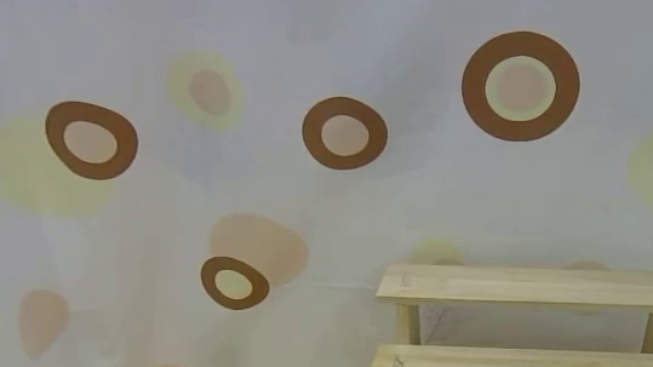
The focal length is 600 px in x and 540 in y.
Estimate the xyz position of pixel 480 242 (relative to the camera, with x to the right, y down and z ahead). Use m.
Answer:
(0.152, 0.063, 0.591)

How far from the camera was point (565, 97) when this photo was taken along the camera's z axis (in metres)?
0.505

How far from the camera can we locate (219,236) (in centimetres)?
64.6

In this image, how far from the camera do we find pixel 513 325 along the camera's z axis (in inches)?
23.90

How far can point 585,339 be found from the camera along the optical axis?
1.901 feet

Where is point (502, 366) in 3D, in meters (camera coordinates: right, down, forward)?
(0.151, 0.178, 0.500)

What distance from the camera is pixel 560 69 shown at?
1.625 ft

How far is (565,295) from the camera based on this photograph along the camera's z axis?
510 millimetres

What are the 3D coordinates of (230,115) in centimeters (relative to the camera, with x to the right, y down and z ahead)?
(-7.8, -6.2, 57.6)

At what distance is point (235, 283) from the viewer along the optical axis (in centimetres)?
66.4

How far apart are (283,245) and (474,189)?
8.11 inches

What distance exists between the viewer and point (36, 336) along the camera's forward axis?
62.9 cm

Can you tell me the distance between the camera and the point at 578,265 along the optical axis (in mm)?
575
